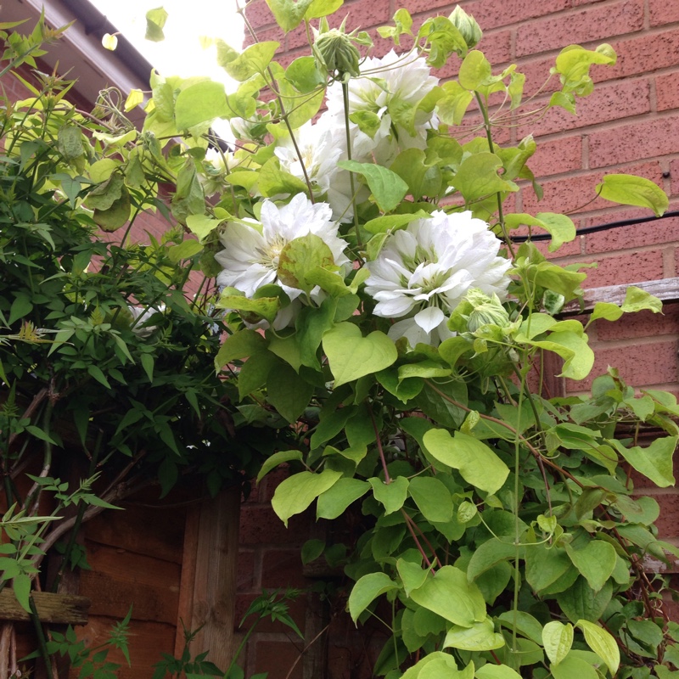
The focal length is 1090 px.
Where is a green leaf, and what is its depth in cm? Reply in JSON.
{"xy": [468, 458], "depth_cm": 102.1}
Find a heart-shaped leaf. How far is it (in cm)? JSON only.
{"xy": [356, 352], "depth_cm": 105.2}
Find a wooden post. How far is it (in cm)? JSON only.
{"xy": [210, 577], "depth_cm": 146.1}
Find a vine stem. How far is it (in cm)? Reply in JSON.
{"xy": [282, 107], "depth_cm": 114.3}
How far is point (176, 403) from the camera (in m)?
1.311
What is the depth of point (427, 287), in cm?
109.5
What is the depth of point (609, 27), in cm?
166.8
